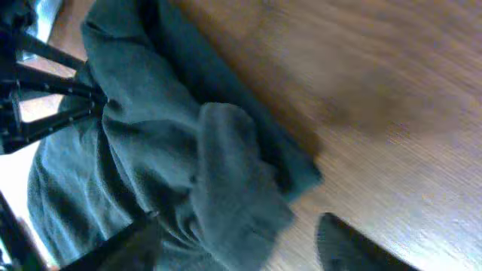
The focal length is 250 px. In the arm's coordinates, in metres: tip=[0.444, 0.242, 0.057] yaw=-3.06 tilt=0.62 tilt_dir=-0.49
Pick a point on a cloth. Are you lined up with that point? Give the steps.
Cloth: pixel (186, 154)
Where the gripper would land, going straight down: (266, 202)
Offset right in the picture ~ -0.054 m
Offset up in the picture ~ 0.016 m
Picture right, in the arm's axes = (cos(yaw), sin(yaw)) = (cos(-3.06), sin(-3.06)) = (-0.997, -0.082)
Picture up, in the arm's axes = (-sin(yaw), cos(yaw)) = (0.082, -0.997)
Move = offset right * picture right + offset up * picture up = -0.054 * (-0.997, -0.082) + 0.016 * (0.082, -0.997) = (0.055, -0.012) m
Target = tip + move = (0.444, 0.242) + (0.055, -0.012) = (0.499, 0.230) m
Length of the move = sqrt(0.055**2 + (-0.012)**2) = 0.056 m
Lined up (within 0.02 m)? 0.056 >= 0.02, so no
